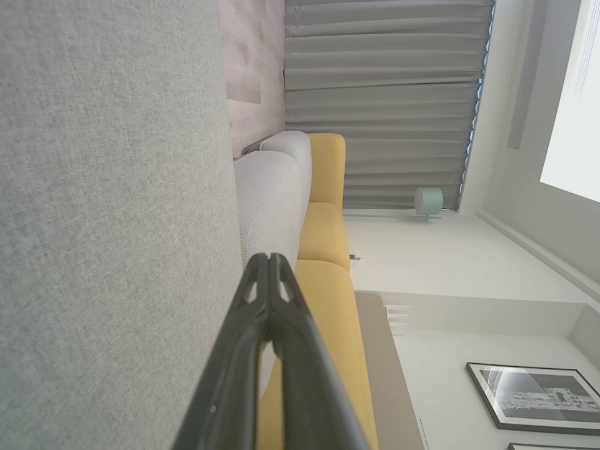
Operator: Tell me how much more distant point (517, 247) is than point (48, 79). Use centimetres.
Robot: ~268.6 cm.
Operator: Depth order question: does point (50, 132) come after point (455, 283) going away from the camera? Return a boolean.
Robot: False
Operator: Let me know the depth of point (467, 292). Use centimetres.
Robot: ~207.7 cm.
